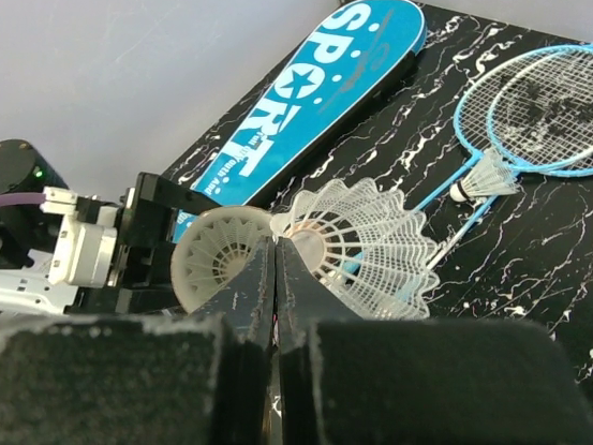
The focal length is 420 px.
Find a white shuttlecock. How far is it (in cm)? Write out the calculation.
Position in the image: (211, 252)
Edges: (174, 289), (255, 208)
Apparent size = sqrt((255 - 174)^2 + (289 - 208)^2) = 115 px
Actual size: about 5.8 cm
Distance from the camera = focal length * actual size / apparent size = 420 * 5.8 / 115 = 21.2 cm
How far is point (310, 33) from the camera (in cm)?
97.2
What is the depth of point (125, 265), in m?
0.340
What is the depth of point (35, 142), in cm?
73.2
